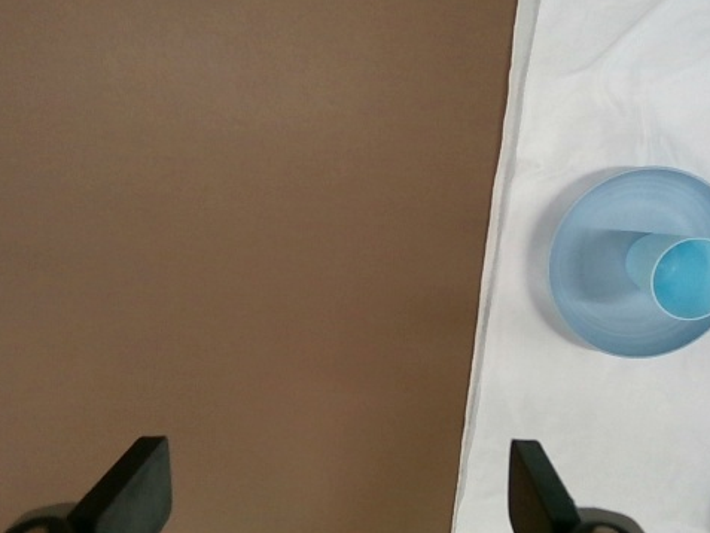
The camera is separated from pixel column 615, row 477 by 645 millimeters.
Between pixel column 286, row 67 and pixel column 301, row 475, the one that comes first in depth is pixel column 286, row 67.
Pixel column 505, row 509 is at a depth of 662 millimeters.
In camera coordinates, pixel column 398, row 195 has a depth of 599 millimeters.
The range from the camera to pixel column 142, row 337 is 652 millimeters.
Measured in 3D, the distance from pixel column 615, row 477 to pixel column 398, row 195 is 403 millimeters.
